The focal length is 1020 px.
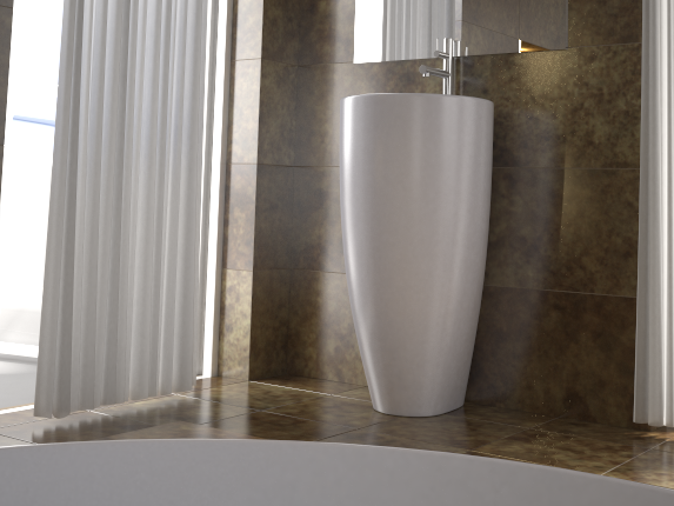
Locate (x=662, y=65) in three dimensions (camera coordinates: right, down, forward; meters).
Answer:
(0.91, -0.52, 2.79)

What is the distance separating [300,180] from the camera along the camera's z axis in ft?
11.7

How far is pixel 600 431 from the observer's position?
2857 millimetres

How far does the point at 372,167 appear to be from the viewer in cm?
285

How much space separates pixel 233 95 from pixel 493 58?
3.03 feet

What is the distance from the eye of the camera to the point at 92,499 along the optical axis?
1.61 m

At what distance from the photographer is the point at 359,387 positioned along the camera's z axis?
339 centimetres

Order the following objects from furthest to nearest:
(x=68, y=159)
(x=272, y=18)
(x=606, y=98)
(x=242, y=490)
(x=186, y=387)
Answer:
(x=272, y=18) > (x=186, y=387) > (x=606, y=98) > (x=68, y=159) > (x=242, y=490)

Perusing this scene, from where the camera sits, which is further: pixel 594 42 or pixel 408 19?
pixel 408 19

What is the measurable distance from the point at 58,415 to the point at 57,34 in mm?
1662

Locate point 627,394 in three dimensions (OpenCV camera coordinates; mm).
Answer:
(803, 383, 2906)

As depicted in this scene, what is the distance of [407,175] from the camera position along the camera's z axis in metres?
2.81

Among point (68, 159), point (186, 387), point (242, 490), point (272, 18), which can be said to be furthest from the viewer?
point (272, 18)

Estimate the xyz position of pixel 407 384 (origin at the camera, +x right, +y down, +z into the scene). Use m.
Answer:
(0.20, 0.36, 2.93)

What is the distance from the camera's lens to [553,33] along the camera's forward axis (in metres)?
2.98

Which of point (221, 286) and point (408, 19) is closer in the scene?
point (408, 19)

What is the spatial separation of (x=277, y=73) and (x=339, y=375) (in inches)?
40.9

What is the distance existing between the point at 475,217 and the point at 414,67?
0.64 meters

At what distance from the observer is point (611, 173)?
2904 millimetres

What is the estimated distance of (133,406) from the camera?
299cm

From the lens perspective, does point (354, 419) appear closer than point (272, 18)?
Yes

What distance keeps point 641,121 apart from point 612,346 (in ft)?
2.09

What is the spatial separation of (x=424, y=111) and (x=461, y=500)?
141 centimetres
